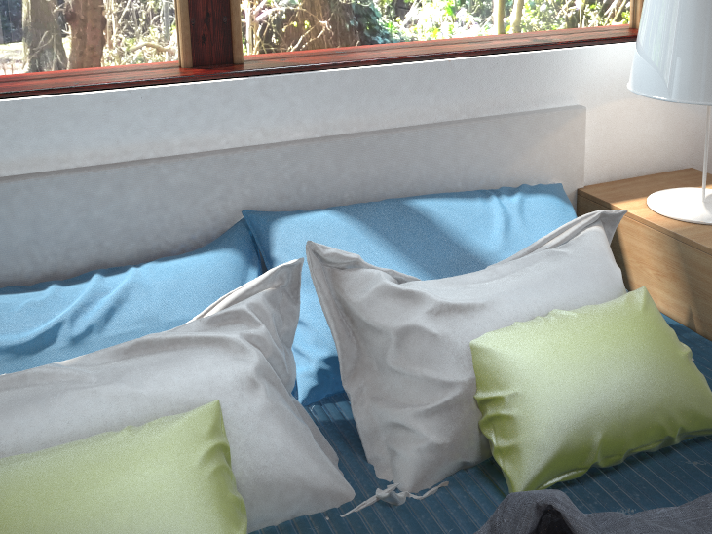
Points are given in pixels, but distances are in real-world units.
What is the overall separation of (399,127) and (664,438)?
3.13 feet

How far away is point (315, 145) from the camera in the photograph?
200 cm

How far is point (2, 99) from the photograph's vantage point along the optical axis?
1.76 m

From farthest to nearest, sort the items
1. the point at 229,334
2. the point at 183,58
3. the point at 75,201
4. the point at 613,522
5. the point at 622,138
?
the point at 622,138
the point at 183,58
the point at 75,201
the point at 229,334
the point at 613,522

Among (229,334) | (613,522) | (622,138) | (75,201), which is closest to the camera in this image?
(613,522)

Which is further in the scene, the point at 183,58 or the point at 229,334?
the point at 183,58

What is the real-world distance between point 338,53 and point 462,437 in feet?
3.40

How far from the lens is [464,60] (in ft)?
6.93

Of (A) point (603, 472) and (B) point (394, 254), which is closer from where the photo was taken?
(A) point (603, 472)

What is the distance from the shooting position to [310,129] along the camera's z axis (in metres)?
2.02

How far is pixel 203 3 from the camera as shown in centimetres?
195

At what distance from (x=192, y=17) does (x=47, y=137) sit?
43cm

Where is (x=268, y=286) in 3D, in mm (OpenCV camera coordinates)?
(-168, 33, 1683)

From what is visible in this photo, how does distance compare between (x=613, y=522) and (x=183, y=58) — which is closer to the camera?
(x=613, y=522)

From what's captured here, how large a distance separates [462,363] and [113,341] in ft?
2.13

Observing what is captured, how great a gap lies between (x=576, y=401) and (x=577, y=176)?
3.22ft

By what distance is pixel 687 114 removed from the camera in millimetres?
2455

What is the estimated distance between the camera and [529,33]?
7.60 ft

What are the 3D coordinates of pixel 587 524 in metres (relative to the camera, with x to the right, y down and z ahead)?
(0.29, 0.31, 1.11)

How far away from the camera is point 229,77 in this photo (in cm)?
192

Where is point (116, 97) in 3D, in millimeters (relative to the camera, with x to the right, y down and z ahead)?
(-518, -363, 1830)

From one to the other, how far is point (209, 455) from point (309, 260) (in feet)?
1.39

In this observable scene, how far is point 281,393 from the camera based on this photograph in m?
1.59
